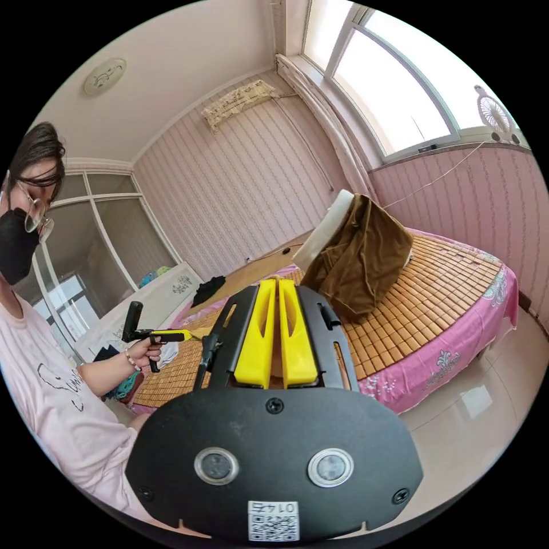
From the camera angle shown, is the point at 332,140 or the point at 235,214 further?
the point at 235,214

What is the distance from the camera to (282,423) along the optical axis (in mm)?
39

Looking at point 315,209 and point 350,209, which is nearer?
point 350,209

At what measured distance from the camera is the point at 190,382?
61.1cm

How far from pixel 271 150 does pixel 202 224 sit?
1347 mm

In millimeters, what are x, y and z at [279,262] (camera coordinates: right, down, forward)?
(33, -174, 1535)

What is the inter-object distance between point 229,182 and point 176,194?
2.585 ft

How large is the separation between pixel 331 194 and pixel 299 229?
633 mm

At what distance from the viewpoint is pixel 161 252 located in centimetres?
198.1

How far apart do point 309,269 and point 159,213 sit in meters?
2.499

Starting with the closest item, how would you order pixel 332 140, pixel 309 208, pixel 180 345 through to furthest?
pixel 180 345
pixel 332 140
pixel 309 208

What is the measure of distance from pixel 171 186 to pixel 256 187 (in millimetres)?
1247

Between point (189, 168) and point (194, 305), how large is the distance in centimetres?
183.0

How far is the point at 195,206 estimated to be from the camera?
6.251ft

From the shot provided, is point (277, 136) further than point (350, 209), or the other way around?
point (277, 136)

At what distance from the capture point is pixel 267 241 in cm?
212.7

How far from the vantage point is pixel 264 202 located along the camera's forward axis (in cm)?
192.8

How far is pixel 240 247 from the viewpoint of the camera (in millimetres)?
2161

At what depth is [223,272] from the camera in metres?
2.309

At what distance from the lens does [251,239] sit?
212.2cm

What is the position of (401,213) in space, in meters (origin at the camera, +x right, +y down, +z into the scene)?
(1.338, -0.707, 1.305)

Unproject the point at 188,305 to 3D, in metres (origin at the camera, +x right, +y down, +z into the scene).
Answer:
(-1.122, 0.317, 1.868)

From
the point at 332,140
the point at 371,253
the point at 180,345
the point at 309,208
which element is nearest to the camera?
the point at 371,253
